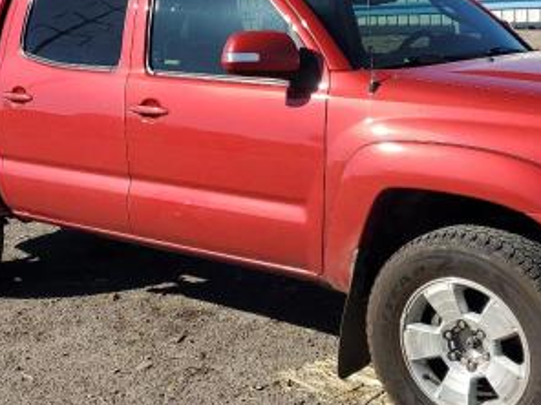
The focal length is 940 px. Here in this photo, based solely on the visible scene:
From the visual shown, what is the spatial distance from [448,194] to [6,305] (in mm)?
3000

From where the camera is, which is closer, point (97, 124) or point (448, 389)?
point (448, 389)

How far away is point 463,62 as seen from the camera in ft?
13.0

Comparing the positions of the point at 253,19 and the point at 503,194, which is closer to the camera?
the point at 503,194

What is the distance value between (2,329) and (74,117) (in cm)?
126

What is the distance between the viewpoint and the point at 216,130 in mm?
4008

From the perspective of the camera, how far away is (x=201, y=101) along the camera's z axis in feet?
13.4

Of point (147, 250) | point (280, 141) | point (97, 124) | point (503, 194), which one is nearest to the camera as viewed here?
point (503, 194)

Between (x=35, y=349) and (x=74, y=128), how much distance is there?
3.65 feet

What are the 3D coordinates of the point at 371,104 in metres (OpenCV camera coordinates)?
(0.38, -0.37, 3.53)

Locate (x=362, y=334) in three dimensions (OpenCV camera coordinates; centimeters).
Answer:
(37, 53, 375)

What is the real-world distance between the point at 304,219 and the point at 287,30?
80cm

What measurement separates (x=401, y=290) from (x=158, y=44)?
170 centimetres

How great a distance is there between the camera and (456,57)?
4104 millimetres

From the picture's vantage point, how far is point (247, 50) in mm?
3564

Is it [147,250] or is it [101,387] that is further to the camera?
[147,250]

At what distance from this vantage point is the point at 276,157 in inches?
150

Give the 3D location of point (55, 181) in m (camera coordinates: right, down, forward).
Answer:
(-1.07, -0.11, 4.79)

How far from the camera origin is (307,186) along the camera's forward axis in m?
3.75

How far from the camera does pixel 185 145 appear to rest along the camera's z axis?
13.6 feet

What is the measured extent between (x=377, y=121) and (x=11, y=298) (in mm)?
2942

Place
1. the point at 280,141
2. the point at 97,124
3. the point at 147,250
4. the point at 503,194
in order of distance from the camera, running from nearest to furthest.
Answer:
1. the point at 503,194
2. the point at 280,141
3. the point at 97,124
4. the point at 147,250

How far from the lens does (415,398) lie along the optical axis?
11.4 ft
